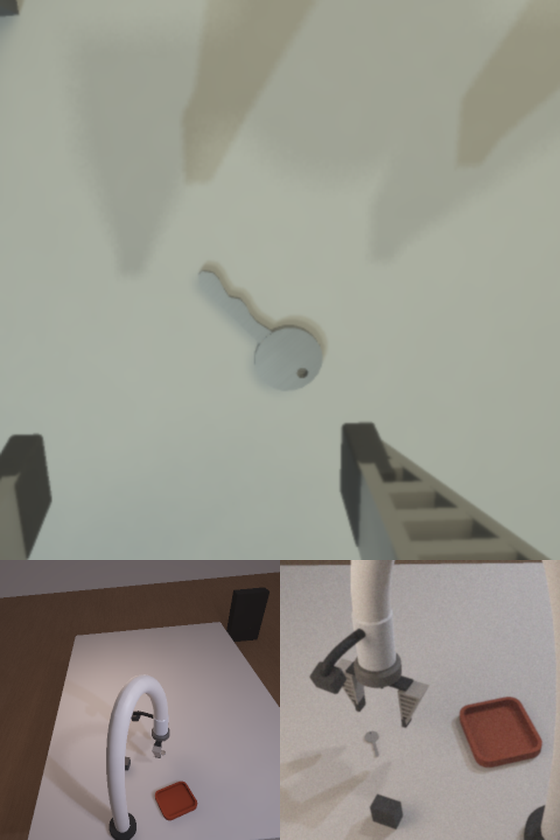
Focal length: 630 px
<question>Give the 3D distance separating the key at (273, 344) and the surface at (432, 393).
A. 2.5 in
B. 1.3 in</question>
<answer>A. 2.5 in</answer>
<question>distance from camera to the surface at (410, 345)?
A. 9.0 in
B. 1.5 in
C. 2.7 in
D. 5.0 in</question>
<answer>A. 9.0 in</answer>
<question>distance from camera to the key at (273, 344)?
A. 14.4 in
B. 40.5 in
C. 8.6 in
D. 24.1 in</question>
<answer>C. 8.6 in</answer>
